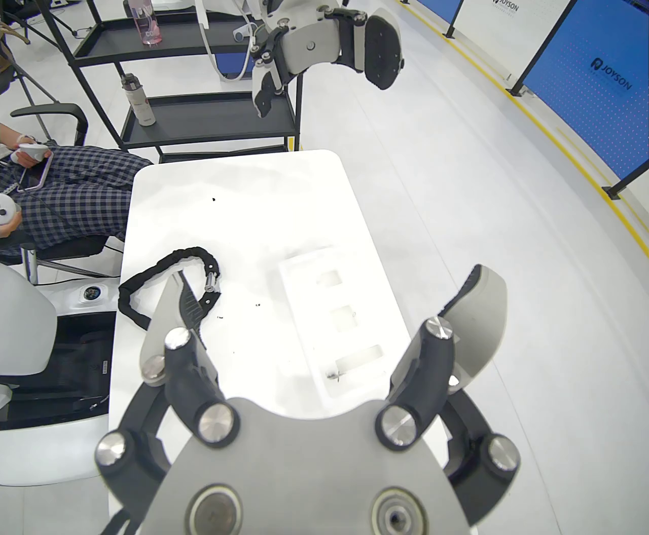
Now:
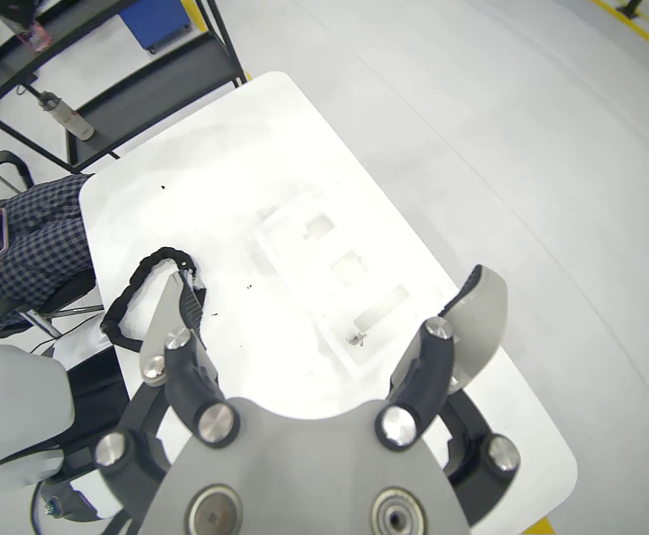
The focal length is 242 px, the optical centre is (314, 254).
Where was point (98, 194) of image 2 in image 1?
[153, 181]
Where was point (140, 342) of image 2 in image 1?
[147, 319]
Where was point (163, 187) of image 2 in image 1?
[213, 199]
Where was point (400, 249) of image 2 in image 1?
[385, 316]
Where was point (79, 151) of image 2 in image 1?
[133, 132]
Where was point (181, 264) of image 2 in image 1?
[208, 266]
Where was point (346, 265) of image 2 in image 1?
[342, 314]
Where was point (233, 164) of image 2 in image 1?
[277, 205]
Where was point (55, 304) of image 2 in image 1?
[53, 254]
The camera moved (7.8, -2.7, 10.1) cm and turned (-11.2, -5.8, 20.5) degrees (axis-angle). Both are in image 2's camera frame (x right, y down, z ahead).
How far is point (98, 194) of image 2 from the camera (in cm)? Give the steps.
Match in image 1: (153, 181)
Lens distortion: too large to triangulate
Estimated depth ≈ 56.1 cm
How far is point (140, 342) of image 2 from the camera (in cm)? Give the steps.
Match in image 1: (147, 319)
Lens distortion: small
With the camera's turn undone = (147, 319) rotated by (11.2, 5.8, -20.5) degrees = (209, 313)
Shift in x = 209 - 140 = 69 px
Pixels from centre = 209 - 314 = -105 px
Depth = (focal length · move right - pixels from centre · move ahead) / shift = (242 · 7.8 - (-105) · 10.1) / 69 = (1887.6 - (-1060.5)) / 69 = 2948.1 / 69 = 42.7 cm
